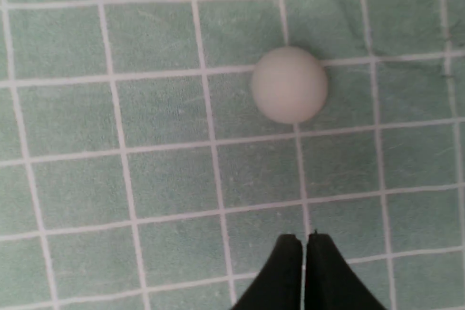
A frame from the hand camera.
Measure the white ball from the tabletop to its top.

2.6 cm

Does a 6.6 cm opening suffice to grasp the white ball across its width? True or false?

true

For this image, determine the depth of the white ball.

21.5 cm

